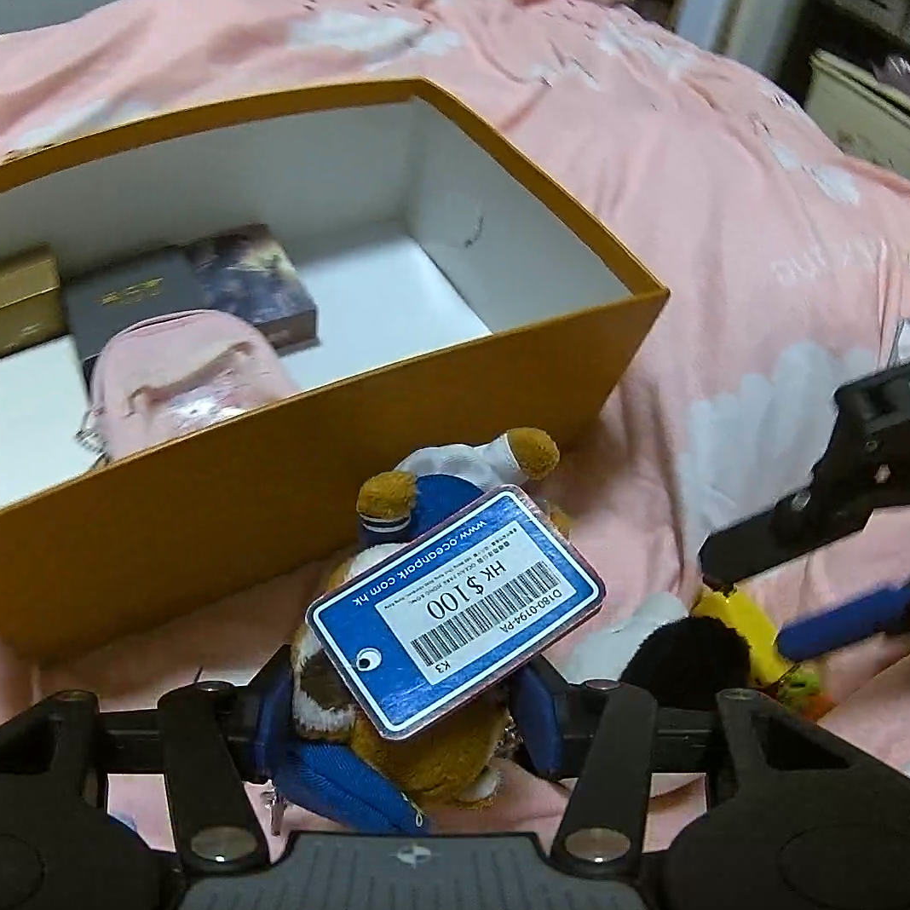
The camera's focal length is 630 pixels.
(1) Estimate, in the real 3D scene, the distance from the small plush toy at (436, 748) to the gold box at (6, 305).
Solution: about 281 mm
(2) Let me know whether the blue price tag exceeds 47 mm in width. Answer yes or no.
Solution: no
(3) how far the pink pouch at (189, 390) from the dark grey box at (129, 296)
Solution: about 100 mm
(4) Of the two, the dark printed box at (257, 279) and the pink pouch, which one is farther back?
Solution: the dark printed box
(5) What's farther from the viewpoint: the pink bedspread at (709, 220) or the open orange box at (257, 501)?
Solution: the pink bedspread
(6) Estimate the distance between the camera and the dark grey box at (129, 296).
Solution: about 295 mm
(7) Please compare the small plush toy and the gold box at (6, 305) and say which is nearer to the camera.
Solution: the small plush toy
